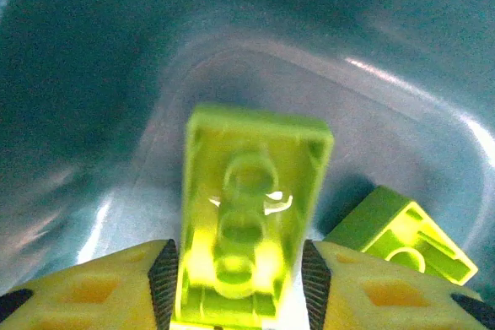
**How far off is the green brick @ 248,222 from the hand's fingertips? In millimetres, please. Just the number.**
12

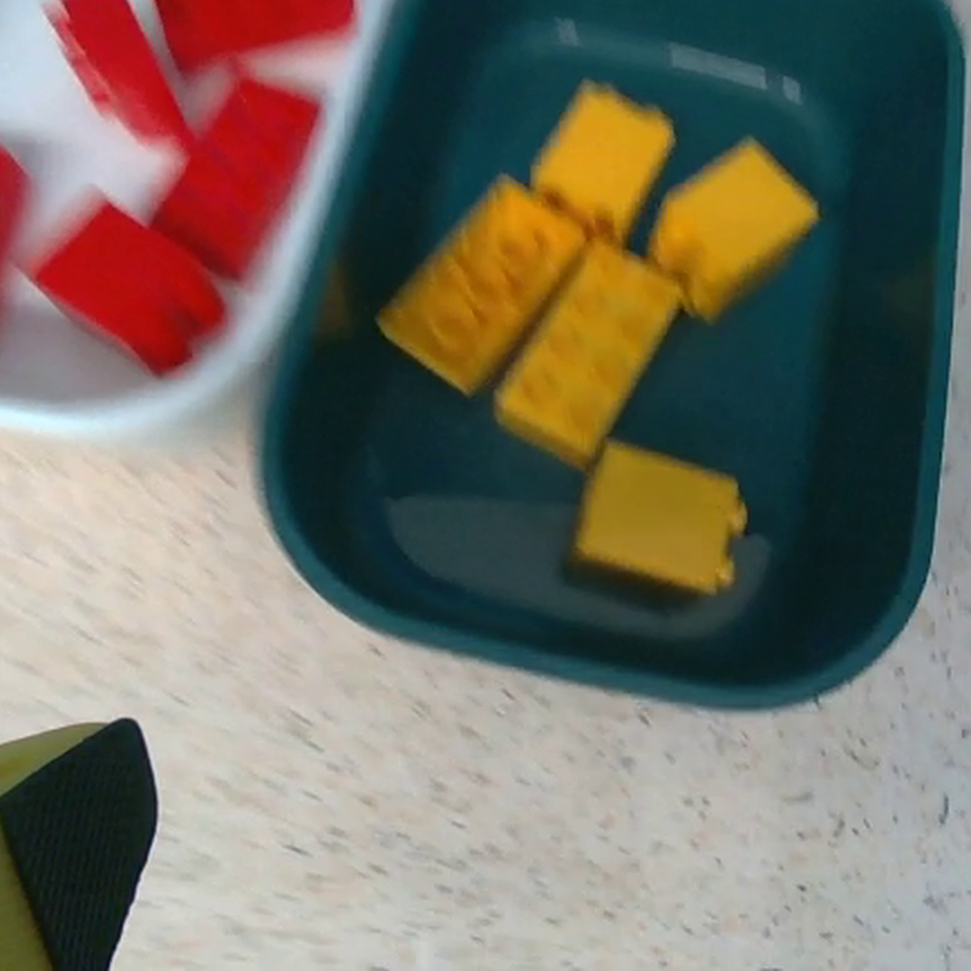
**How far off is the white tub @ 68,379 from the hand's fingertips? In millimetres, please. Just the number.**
237

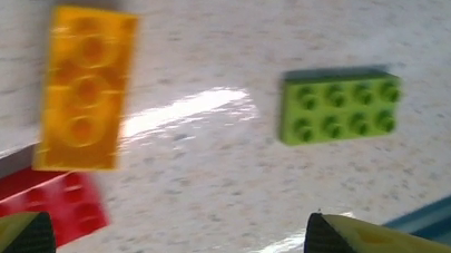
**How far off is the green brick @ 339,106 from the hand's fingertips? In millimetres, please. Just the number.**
142

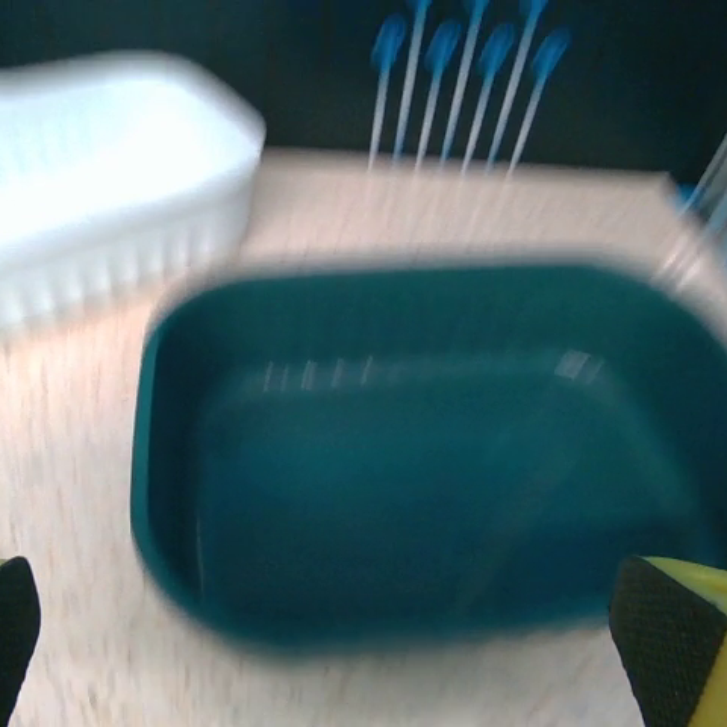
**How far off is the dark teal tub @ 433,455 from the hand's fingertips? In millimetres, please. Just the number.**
188

